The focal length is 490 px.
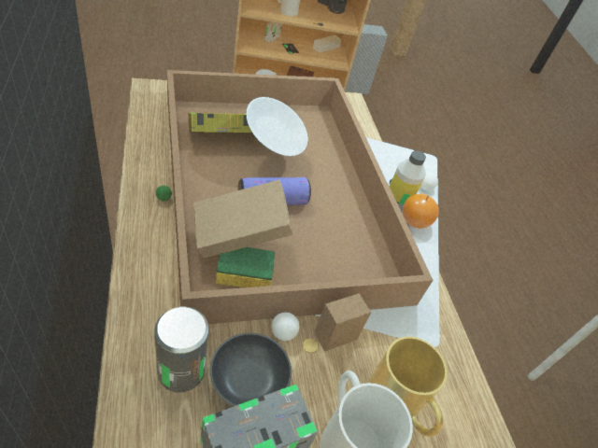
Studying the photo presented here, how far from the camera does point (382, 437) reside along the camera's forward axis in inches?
26.37

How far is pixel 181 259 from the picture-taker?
0.738 m

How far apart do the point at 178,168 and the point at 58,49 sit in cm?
30.5

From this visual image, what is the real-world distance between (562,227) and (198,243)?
89.86 inches

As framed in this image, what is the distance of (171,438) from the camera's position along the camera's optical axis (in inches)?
25.03

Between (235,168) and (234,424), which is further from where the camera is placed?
(235,168)

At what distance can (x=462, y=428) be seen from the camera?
716 mm

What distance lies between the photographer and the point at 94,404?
125.7 centimetres

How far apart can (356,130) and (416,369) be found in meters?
0.538

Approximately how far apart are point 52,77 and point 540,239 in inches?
89.52

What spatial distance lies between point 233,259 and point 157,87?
0.569 meters

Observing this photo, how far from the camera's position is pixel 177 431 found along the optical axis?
643mm

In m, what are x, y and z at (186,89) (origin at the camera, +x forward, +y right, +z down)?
(1.105, -0.254, -0.305)

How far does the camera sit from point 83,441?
3.624 ft

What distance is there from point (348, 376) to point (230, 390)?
16.9 cm

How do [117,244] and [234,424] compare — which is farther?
[117,244]

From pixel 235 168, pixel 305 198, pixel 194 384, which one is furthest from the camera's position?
pixel 235 168

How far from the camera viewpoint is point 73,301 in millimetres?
998

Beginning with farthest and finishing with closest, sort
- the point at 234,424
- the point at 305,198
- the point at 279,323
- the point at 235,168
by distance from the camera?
1. the point at 235,168
2. the point at 305,198
3. the point at 279,323
4. the point at 234,424

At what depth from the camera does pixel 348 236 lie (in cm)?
93.2

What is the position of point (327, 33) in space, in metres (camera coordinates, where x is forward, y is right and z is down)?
(2.375, 0.138, -0.928)

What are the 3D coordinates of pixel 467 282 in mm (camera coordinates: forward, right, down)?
(2129, 734, 254)
